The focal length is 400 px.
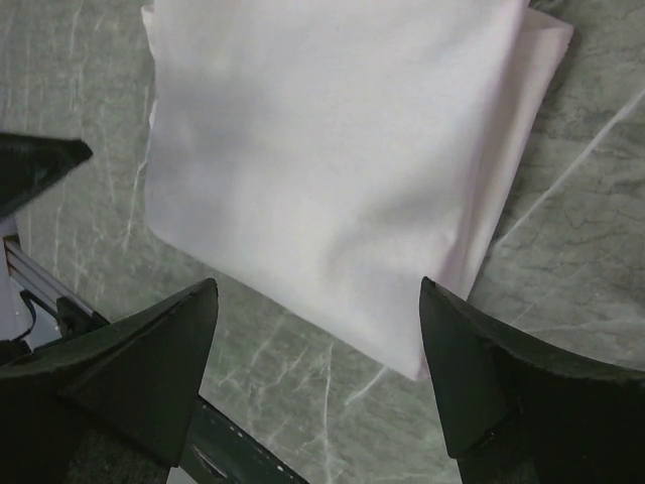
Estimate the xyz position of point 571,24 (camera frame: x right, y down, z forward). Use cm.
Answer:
(10.2, -9.1, 16.5)

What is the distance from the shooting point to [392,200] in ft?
0.63

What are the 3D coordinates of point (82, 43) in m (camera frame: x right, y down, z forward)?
(-0.240, -0.190, 0.379)

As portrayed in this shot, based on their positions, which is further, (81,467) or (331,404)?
(331,404)

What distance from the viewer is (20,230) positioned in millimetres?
598

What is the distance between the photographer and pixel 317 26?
0.20m

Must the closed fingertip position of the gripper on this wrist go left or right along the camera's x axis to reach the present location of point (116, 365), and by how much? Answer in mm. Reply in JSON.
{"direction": "left", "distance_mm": 38}

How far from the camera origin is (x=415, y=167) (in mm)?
181

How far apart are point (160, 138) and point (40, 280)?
0.45 metres

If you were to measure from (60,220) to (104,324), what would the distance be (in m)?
0.15

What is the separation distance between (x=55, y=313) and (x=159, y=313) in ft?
1.99

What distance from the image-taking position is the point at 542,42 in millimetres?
160

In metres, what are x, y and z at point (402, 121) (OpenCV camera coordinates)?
(0.033, -0.054, 0.179)

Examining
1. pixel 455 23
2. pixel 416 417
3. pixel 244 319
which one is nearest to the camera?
pixel 455 23

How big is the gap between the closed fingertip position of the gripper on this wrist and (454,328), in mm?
59

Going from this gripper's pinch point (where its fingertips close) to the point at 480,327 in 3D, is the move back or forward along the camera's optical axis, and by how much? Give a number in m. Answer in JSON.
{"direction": "back", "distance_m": 0.054}

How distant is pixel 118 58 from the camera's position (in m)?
0.35

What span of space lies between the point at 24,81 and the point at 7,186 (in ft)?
1.31

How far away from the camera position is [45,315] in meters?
0.62

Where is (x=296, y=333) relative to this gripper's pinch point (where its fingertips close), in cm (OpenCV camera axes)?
(-2.1, 5.3, 15.6)

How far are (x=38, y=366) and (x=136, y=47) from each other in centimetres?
34.4

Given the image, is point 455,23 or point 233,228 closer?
point 455,23

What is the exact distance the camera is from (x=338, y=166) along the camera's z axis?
0.20 m

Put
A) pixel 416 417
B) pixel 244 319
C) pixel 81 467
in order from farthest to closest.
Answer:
pixel 244 319 > pixel 416 417 > pixel 81 467

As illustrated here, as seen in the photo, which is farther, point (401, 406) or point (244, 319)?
point (244, 319)

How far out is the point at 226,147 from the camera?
0.882 ft

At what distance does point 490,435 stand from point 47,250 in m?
0.65
